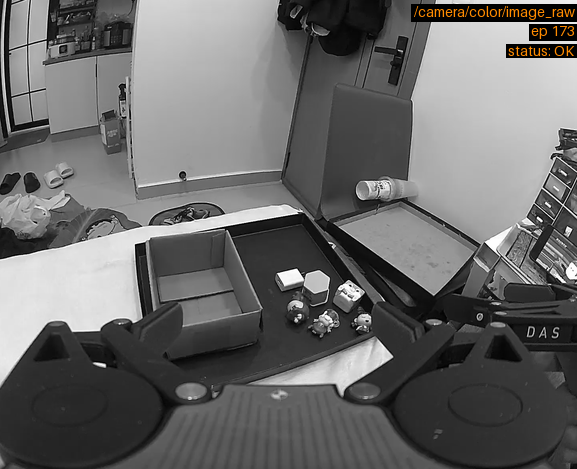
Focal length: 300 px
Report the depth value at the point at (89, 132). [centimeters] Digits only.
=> 209.0
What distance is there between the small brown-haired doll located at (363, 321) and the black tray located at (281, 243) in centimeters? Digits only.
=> 27.2
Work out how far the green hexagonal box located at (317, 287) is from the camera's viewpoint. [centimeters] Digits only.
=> 54.3
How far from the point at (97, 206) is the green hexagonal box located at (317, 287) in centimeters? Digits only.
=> 144.9
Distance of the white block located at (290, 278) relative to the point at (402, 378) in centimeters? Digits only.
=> 53.1
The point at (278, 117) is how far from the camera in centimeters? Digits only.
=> 167.9
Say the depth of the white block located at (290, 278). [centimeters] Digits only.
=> 59.1
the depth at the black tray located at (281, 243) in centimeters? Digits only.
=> 69.8
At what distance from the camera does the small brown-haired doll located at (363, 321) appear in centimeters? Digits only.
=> 52.6
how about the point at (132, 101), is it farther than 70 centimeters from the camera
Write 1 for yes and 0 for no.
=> 1
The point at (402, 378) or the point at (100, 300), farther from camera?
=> point at (100, 300)
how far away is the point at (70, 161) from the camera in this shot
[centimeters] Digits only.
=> 173.0
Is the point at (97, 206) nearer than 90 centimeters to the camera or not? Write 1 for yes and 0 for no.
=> 0
